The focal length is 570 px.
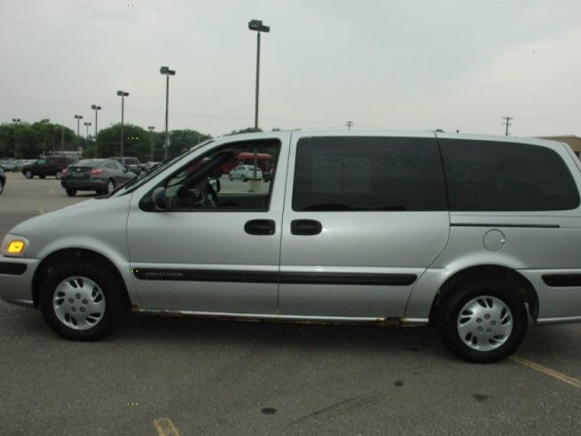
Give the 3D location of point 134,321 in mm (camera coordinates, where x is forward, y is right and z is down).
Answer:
(5393, -1461, 968)

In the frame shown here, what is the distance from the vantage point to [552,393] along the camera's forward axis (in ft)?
12.6

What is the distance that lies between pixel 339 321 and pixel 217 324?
1438mm

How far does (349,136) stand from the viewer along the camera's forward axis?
14.8 feet

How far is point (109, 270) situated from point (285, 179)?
1586mm

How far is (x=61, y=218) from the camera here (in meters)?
4.67

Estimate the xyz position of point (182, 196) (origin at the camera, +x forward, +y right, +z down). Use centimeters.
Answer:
(463, -87, -17)

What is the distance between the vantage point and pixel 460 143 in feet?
14.6

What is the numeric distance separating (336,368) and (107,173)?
1940cm

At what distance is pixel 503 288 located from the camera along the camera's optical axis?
4254mm

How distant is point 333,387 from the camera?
3875 millimetres

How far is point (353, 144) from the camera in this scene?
444 cm

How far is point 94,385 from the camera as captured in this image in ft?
12.6

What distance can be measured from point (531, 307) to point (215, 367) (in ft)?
8.04

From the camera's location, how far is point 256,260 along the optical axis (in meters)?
4.34

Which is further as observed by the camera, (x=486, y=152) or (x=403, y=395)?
(x=486, y=152)

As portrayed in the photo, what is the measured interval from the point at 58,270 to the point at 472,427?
3.28 metres

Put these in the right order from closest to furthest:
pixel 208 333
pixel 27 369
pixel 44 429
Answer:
pixel 44 429 < pixel 27 369 < pixel 208 333

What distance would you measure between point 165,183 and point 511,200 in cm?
271

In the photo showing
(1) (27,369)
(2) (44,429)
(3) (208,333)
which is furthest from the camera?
(3) (208,333)

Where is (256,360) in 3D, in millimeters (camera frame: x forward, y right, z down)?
(4415, -260, 1099)

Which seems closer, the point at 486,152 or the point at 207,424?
the point at 207,424
